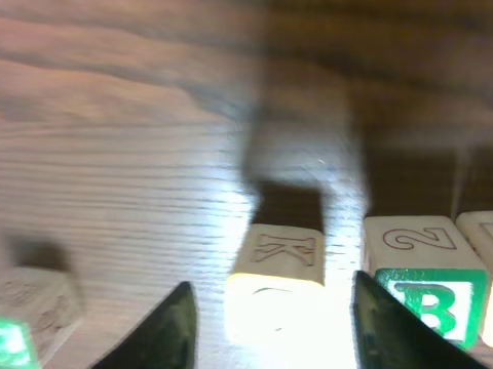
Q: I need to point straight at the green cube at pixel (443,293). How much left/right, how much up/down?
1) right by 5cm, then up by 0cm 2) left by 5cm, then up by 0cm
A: 1
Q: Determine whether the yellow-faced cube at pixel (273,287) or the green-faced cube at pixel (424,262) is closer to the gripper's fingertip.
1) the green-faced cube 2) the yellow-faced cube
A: 2
